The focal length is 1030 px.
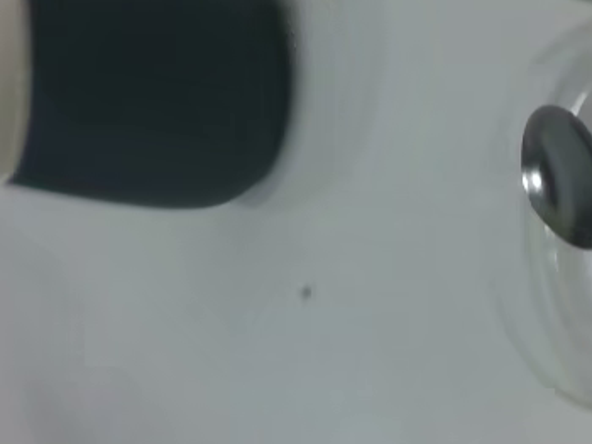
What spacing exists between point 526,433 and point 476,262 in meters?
0.044

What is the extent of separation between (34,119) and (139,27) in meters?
0.042

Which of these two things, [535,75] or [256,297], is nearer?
[535,75]

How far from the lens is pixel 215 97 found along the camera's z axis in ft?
1.067

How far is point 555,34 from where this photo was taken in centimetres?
22.9

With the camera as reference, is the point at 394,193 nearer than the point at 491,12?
No

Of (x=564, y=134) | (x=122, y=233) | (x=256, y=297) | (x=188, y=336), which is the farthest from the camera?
(x=122, y=233)

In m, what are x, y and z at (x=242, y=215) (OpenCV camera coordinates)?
(-0.020, -0.002, 0.382)

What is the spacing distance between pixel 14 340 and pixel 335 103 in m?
0.475

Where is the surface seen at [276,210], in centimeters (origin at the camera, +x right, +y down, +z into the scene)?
(-0.7, -0.4, 35.7)

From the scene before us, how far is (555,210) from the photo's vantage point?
7.59 inches

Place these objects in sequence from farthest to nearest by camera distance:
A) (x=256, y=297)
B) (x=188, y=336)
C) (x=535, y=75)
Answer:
1. (x=188, y=336)
2. (x=256, y=297)
3. (x=535, y=75)

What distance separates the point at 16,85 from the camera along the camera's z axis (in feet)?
1.035

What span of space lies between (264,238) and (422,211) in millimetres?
99

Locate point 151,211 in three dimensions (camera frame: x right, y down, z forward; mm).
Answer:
(-66, -5, 471)

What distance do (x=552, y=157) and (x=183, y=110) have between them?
154mm

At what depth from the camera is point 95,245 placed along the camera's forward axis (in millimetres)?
548

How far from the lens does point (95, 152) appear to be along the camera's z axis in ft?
1.040

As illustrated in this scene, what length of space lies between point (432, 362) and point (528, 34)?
91mm

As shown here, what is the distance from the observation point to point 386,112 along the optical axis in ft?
0.961

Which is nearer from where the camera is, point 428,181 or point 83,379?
point 428,181

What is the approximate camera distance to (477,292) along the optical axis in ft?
0.842

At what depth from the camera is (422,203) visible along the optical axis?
278 millimetres
